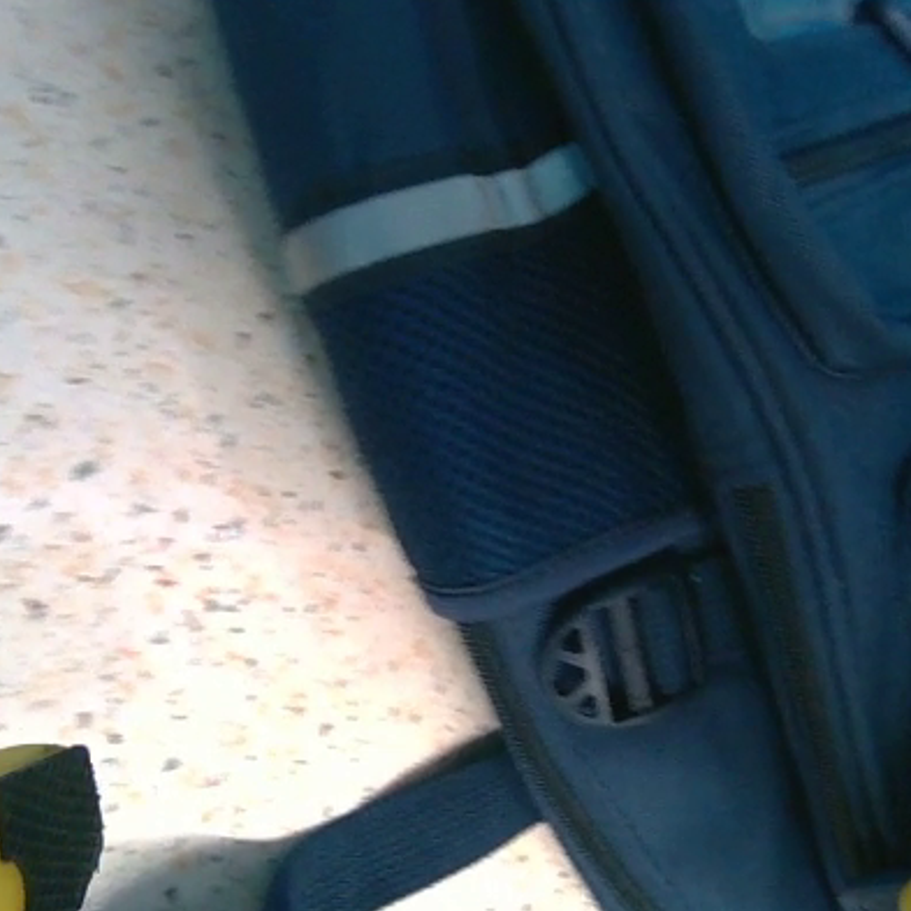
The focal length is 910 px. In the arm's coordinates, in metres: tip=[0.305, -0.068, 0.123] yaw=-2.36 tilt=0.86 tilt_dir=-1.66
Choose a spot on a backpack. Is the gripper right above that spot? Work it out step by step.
Backpack: pixel (868, 376)
Where the gripper would land: (155, 654)
Gap right in the picture ~ 0.112 m
Gap up in the picture ~ 0.056 m
Picture right, in the arm's axes = (cos(yaw), sin(yaw)) = (cos(-2.36), sin(-2.36)) = (-0.710, -0.704)
Picture up, in the arm's axes = (-sin(yaw), cos(yaw)) = (0.704, -0.710)
Move = gap right * picture right + gap up * picture up = 0.112 * (-0.710, -0.704) + 0.056 * (0.704, -0.710) = (-0.040, -0.119) m
Goal = tip + move = (0.305, -0.068) + (-0.040, -0.119) = (0.265, -0.187) m
Distance to move = sqrt((-0.040)**2 + (-0.119)**2) = 0.126 m
Lined up (within 0.02 m)? 0.126 >= 0.02, so no
